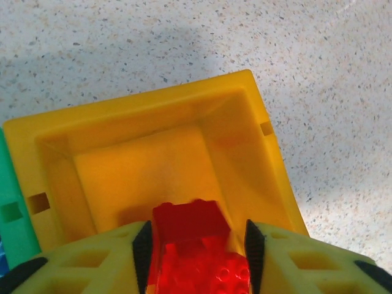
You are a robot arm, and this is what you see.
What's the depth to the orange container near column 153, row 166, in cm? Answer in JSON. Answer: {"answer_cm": 18.3}
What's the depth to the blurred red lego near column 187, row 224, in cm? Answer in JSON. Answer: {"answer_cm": 12.1}
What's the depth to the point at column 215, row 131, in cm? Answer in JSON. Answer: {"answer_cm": 17.3}
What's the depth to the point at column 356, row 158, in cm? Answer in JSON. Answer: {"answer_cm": 25.1}
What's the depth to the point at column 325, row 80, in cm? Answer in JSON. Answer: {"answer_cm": 25.2}
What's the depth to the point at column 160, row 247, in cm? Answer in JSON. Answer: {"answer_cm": 11.4}
